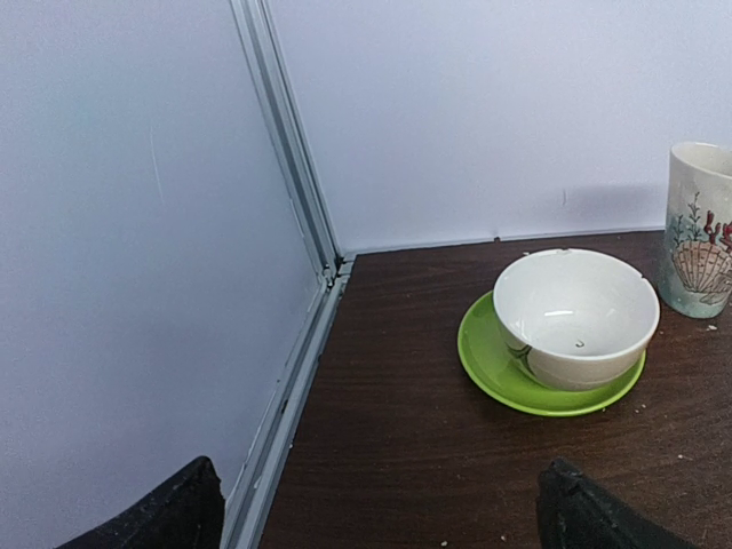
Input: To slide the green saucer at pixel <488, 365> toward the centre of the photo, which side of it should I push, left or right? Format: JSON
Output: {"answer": "right"}
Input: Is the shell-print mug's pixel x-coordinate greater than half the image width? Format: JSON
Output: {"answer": "yes"}
